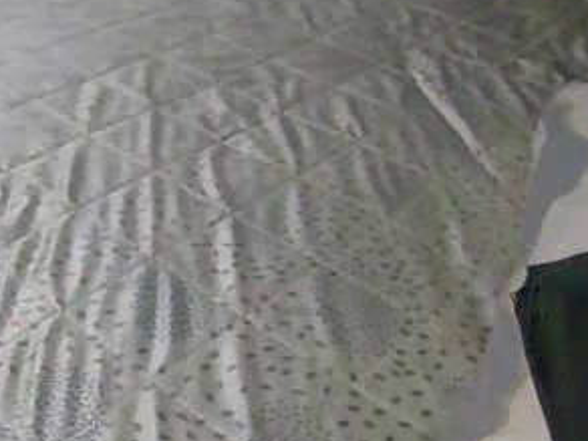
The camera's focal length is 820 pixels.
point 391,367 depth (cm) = 62
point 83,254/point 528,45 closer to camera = point 83,254
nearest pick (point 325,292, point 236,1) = point 325,292
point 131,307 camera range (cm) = 63
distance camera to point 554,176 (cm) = 69
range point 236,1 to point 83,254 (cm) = 57
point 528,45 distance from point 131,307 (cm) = 69
